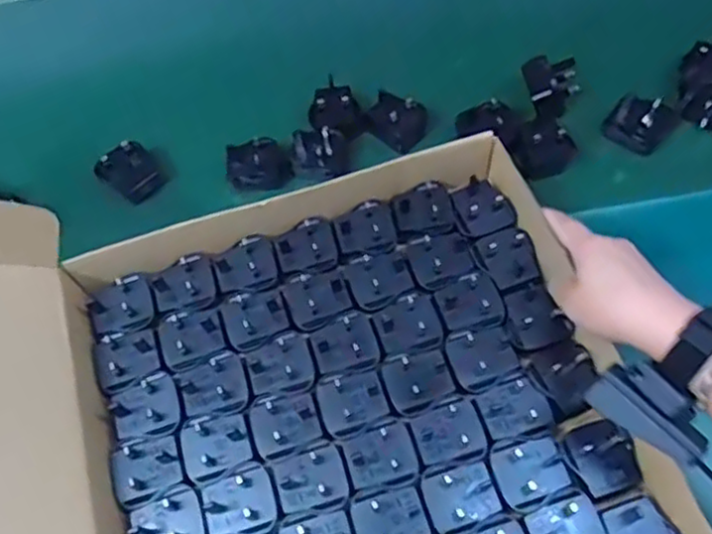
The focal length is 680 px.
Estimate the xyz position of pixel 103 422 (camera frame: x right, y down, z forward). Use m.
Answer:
(-0.181, 0.112, 0.491)

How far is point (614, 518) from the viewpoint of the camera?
448mm

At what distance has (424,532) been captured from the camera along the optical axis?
45.1 centimetres

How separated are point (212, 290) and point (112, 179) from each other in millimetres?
161

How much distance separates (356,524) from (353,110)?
36.1cm

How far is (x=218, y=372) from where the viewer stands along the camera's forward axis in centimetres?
50.7

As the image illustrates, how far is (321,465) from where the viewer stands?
0.47 m

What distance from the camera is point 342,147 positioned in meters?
0.62

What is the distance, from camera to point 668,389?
39.1cm

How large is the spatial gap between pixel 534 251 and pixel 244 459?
0.882 ft

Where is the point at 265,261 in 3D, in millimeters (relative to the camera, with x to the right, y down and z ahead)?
(-73, -4, 548)

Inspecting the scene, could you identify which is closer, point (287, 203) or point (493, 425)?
point (493, 425)

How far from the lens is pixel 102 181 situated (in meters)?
0.62

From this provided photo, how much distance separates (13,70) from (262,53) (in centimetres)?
29.4

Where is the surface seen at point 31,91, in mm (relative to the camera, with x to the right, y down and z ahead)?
(-389, -210, 819)

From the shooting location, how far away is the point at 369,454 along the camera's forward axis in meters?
0.47

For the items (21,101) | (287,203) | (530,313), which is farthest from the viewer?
(21,101)

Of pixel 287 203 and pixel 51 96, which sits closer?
pixel 287 203

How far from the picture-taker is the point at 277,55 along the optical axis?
824 mm

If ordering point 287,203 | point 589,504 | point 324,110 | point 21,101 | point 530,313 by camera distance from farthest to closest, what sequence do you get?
point 21,101 → point 324,110 → point 287,203 → point 530,313 → point 589,504

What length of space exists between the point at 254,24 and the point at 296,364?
488 mm

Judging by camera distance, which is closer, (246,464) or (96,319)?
(246,464)

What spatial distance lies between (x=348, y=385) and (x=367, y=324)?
5.0 cm
